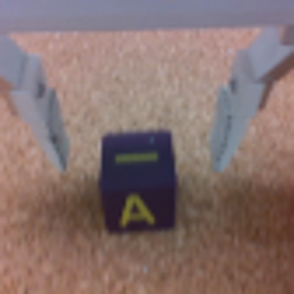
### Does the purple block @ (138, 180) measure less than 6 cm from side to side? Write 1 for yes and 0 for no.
1

